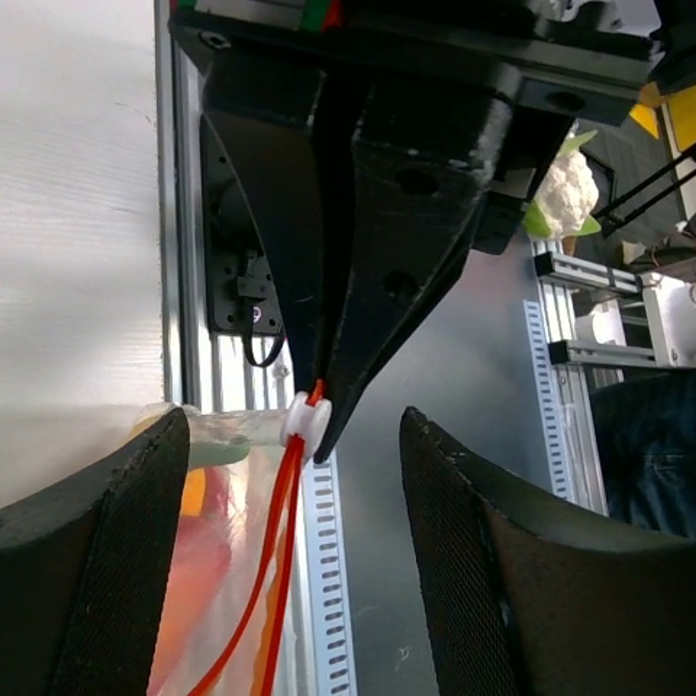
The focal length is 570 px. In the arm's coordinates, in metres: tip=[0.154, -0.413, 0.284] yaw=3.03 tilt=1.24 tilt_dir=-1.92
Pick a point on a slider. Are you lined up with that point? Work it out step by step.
Slider: pixel (308, 418)
Spot straight below the gripper: (56, 478)
Error right in the picture ≈ 0.008 m
Error up in the picture ≈ 0.002 m
Picture right, in the arm's axes = (cos(yaw), sin(yaw)) = (cos(3.03), sin(3.03)) = (-0.994, 0.111)
Picture up, in the arm's axes = (-sin(yaw), cos(yaw)) = (-0.111, -0.994)
Move = error right · picture right + error up · picture up = 0.008 · (-0.994, 0.111) + 0.002 · (-0.111, -0.994) = (-0.008, -0.001) m
Target = tip + move = (0.154, -0.413) + (-0.008, -0.001) = (0.146, -0.414) m
Distance to move = √((-0.008)² + (-0.001)²) = 0.008 m
Lined up (within 0.02 m)? 0.008 < 0.02, so yes
